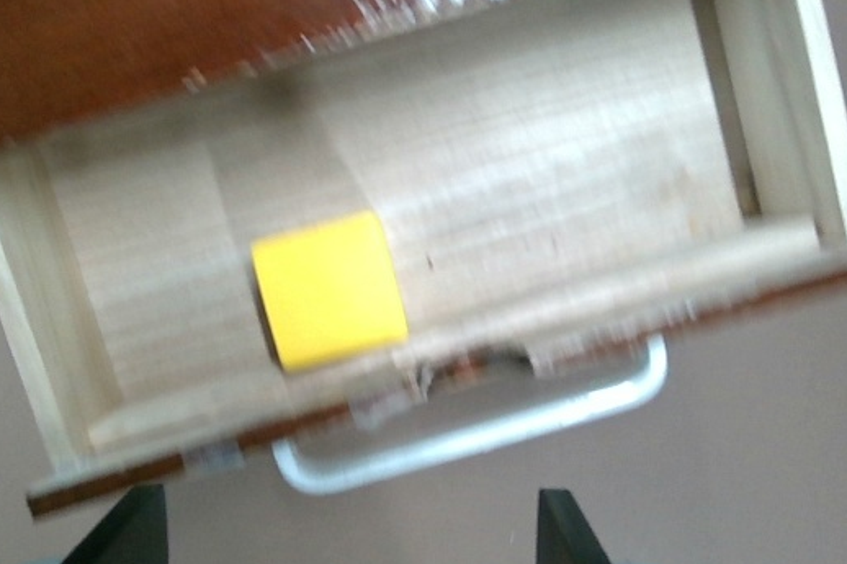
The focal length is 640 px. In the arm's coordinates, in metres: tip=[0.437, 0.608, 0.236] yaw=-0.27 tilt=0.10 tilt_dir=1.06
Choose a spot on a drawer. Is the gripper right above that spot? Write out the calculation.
Drawer: pixel (561, 192)
Going straight down, the gripper lands at: (365, 428)
Gap right in the image ≈ 0.088 m
Gap up in the image ≈ 0.093 m
Image right, in the arm's axes = (cos(yaw), sin(yaw)) = (cos(-0.27), sin(-0.27)) = (0.964, -0.267)
Image up, in the arm's axes = (-sin(yaw), cos(yaw)) = (0.267, 0.964)
Move = gap right * image right + gap up * image up = 0.088 * (0.964, -0.267) + 0.093 * (0.267, 0.964) = (0.110, 0.066) m
Goal = tip + move = (0.437, 0.608) + (0.110, 0.066) = (0.547, 0.674) m
Length of the move = sqrt(0.110^2 + 0.066^2) = 0.128 m
Lined up (within 0.02 m)? 0.128 >= 0.02, so no
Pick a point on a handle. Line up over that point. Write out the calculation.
Handle: pixel (481, 440)
Going straight down, the gripper lands at: (365, 428)
Gap right in the image ≈ 0.048 m
Gap up in the image ≈ -0.014 m
Image right, in the arm's axes = (cos(yaw), sin(yaw)) = (cos(-0.27), sin(-0.27)) = (0.964, -0.267)
Image up, in the arm's axes = (-sin(yaw), cos(yaw)) = (0.267, 0.964)
Move = gap right * image right + gap up * image up = 0.048 * (0.964, -0.267) + (-0.014) * (0.267, 0.964) = (0.043, -0.026) m
Goal = tip + move = (0.437, 0.608) + (0.043, -0.026) = (0.480, 0.582) m
Length of the move = sqrt(0.043^2 + (-0.026)^2) = 0.050 m
Lined up before moving (within 0.02 m)? 0.050 >= 0.02, so no
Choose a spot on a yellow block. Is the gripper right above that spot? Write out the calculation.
Yellow block: pixel (327, 290)
Going straight down, the gripper lands at: (365, 428)
Gap right in the image ≈ -0.013 m
Gap up in the image ≈ 0.052 m
Image right, in the arm's axes = (cos(yaw), sin(yaw)) = (cos(-0.27), sin(-0.27)) = (0.964, -0.267)
Image up, in the arm's axes = (-sin(yaw), cos(yaw)) = (0.267, 0.964)
Move = gap right * image right + gap up * image up = -0.013 * (0.964, -0.267) + 0.052 * (0.267, 0.964) = (0.001, 0.054) m
Goal = tip + move = (0.437, 0.608) + (0.001, 0.054) = (0.438, 0.662) m
Length of the move = sqrt(0.001^2 + 0.054^2) = 0.054 m
Lined up (within 0.02 m)? 0.054 >= 0.02, so no
